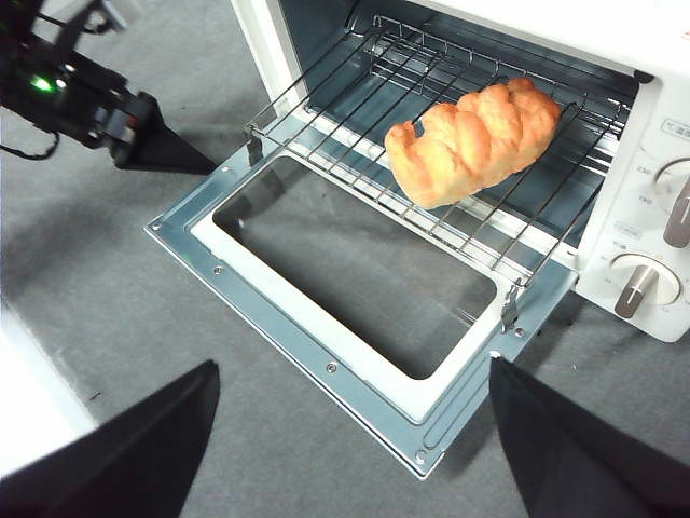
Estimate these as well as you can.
Sideways and up-down adjustment to point the claw at the bread in mm?
74 mm to the right, 34 mm up.
What's the camera depth reading for the oven in mm?
384 mm.
How far to go forward till I'm level with the bread in mm?
184 mm.
gripper to the oven: go left or go right?
Right.
